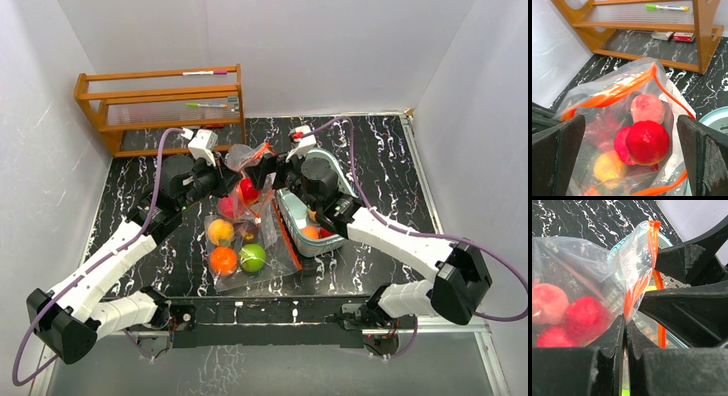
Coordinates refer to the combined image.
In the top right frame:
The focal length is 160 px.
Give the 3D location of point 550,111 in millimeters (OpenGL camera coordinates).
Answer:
(-77, -13, -161)

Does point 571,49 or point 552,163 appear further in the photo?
point 571,49

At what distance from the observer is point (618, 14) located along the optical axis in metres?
0.531

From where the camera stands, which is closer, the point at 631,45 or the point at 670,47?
the point at 670,47

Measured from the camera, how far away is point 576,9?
60.7 centimetres

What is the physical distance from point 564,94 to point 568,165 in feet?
1.983

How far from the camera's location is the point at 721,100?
1.300 ft

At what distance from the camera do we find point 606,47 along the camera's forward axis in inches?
28.65

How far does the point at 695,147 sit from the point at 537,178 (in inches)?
3.60

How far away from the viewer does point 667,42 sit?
592 mm

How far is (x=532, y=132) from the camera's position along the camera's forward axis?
147 millimetres

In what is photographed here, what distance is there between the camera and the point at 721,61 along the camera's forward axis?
458 millimetres

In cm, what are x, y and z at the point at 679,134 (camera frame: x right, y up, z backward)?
(4.5, -3.3, -14.3)

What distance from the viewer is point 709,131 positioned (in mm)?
96

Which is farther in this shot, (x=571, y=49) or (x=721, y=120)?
(x=571, y=49)

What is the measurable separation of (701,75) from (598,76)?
1.256ft

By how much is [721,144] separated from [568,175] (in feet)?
0.334
